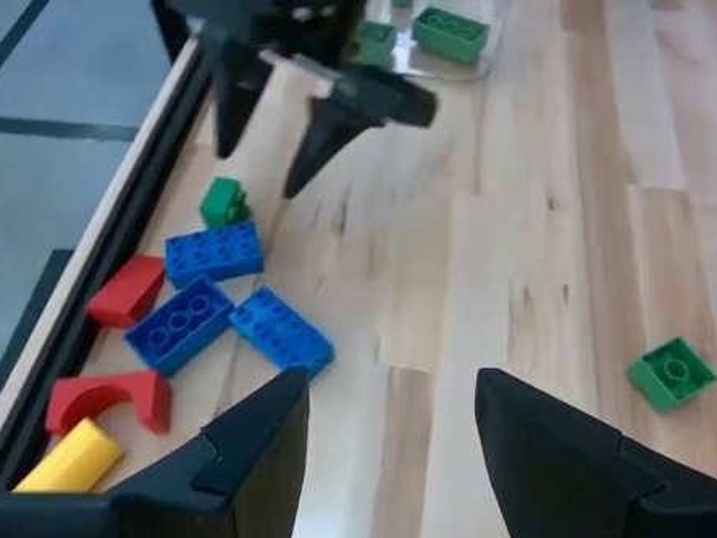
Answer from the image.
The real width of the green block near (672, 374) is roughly 1.5 inches.
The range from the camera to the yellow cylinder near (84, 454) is 11.1 inches.
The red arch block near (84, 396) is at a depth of 11.8 inches.
